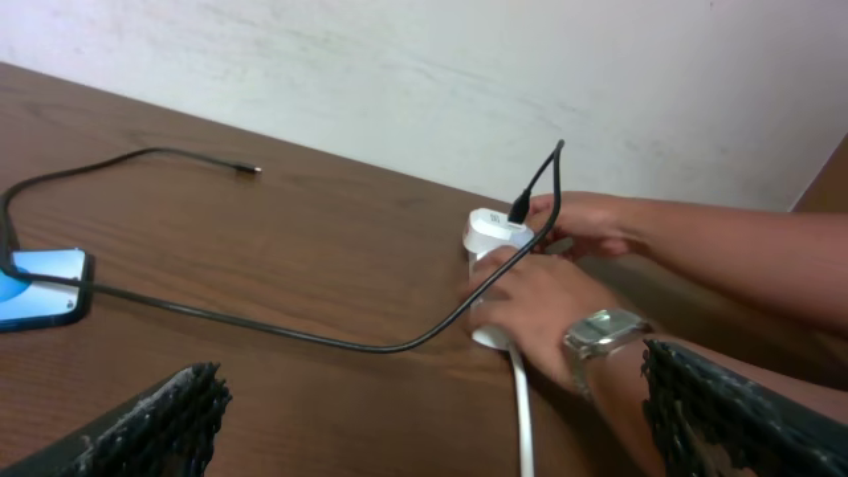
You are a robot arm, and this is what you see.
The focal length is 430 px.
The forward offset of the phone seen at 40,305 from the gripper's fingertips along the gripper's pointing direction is 15 cm.
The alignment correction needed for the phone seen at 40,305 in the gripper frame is 24 cm left and 8 cm down.
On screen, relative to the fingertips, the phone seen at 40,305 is higher.
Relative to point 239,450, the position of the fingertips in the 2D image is higher.
